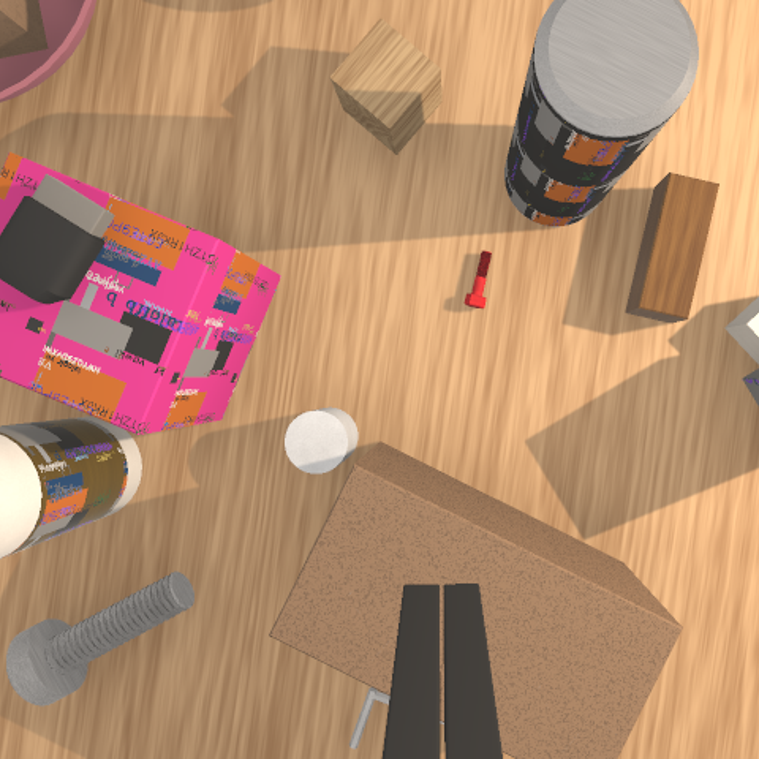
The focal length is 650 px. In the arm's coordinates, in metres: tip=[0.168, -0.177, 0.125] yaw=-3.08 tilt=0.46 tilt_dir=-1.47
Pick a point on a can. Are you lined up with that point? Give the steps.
Can: pixel (595, 100)
Spot straight below the gripper: (449, 466)
Offset right in the picture ≈ 0.048 m
Offset up in the picture ≈ 0.133 m
Picture right, in the arm's axes = (cos(yaw), sin(yaw)) = (cos(-3.08), sin(-3.08)) = (-0.998, -0.062)
Picture up, in the arm's axes = (-sin(yaw), cos(yaw)) = (0.062, -0.998)
Move = offset right × picture right + offset up × picture up = 0.048 × (-0.998, -0.062) + 0.133 × (0.062, -0.998) = (-0.040, -0.136) m
Goal = tip + move = (0.168, -0.177) + (-0.040, -0.136) = (0.128, -0.313) m
Distance to move = √((-0.040)² + (-0.136)²) = 0.142 m
Lined up (within 0.02 m)? 0.142 ≥ 0.02, so no
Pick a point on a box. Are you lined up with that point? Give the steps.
Box: pixel (535, 596)
Spot straight below the gripper: (449, 466)
Offset right in the picture ≈ 0.033 m
Offset up in the picture ≈ -0.038 m
Picture right, in the arm's axes = (cos(yaw), sin(yaw)) = (cos(-3.08), sin(-3.08)) = (-0.998, -0.062)
Picture up, in the arm's axes = (-sin(yaw), cos(yaw)) = (0.062, -0.998)
Move = offset right × picture right + offset up × picture up = 0.033 × (-0.998, -0.062) + (-0.038) × (0.062, -0.998) = (-0.035, 0.036) m
Goal = tip + move = (0.168, -0.177) + (-0.035, 0.036) = (0.133, -0.141) m
Distance to move = √((-0.035)² + 0.036²) = 0.050 m
Lined up (within 0.02 m)? 0.050 ≥ 0.02, so no
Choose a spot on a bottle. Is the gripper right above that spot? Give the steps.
Bottle: pixel (33, 484)
Spot straight below the gripper: (449, 466)
Offset right in the picture ≈ -0.161 m
Offset up in the picture ≈ 0.006 m, after correcting for the viewing angle (in raw pixels, the point is below the landing spot)
Picture right, in the arm's axes = (cos(yaw), sin(yaw)) = (cos(-3.08), sin(-3.08)) = (-0.998, -0.062)
Picture up, in the arm's axes = (-sin(yaw), cos(yaw)) = (0.062, -0.998)
Move = offset right × picture right + offset up × picture up = -0.161 × (-0.998, -0.062) + 0.006 × (0.062, -0.998) = (0.161, 0.004) m
Goal = tip + move = (0.168, -0.177) + (0.161, 0.004) = (0.329, -0.173) m
Distance to move = √(0.161² + 0.004²) = 0.161 m
Lined up (within 0.02 m)? 0.161 ≥ 0.02, so no
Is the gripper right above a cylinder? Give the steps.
Cylinder: pixel (320, 440)
Spot straight below the gripper: (449, 466)
Offset right in the picture ≈ -0.061 m
Offset up in the picture ≈ 0.018 m
Picture right, in the arm's axes = (cos(yaw), sin(yaw)) = (cos(-3.08), sin(-3.08)) = (-0.998, -0.062)
Picture up, in the arm's axes = (-sin(yaw), cos(yaw)) = (0.062, -0.998)
Move = offset right × picture right + offset up × picture up = -0.061 × (-0.998, -0.062) + 0.018 × (0.062, -0.998) = (0.062, -0.014) m
Goal = tip + move = (0.168, -0.177) + (0.062, -0.014) = (0.230, -0.191) m
Distance to move = √(0.062² + (-0.014)²) = 0.064 m
Lined up (within 0.02 m)? 0.064 ≥ 0.02, so no
